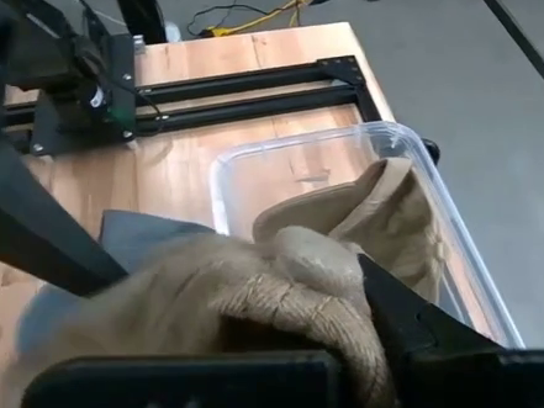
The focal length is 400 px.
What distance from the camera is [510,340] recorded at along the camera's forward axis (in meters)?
0.25

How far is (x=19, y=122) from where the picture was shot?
1.862 feet

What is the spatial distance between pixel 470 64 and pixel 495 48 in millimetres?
200

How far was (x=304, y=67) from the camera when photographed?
1.952 ft

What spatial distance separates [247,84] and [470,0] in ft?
7.01

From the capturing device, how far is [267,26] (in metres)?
2.02

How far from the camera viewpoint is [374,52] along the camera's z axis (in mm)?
1901

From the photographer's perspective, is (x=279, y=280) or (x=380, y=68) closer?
(x=279, y=280)

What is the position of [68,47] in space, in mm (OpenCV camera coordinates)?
(-214, -166, 441)

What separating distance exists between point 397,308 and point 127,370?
0.05 metres

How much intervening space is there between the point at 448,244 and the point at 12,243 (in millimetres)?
281

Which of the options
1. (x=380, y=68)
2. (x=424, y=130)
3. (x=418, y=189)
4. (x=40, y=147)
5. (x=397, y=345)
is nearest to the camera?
(x=397, y=345)

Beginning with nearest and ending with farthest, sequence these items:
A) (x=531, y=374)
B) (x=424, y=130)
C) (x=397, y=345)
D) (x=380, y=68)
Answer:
(x=531, y=374), (x=397, y=345), (x=424, y=130), (x=380, y=68)

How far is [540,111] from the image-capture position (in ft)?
5.43

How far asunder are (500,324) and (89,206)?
0.46 meters

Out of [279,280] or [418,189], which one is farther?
[418,189]

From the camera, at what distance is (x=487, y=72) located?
5.917ft

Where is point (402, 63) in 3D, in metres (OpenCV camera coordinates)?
(0.629, -0.675, 1.851)

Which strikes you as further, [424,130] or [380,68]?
[380,68]

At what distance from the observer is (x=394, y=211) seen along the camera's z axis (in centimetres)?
35.0

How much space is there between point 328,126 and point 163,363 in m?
0.54

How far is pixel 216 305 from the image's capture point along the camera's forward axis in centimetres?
6.9

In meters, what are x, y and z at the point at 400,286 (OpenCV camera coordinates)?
(0.027, 0.017, 0.080)
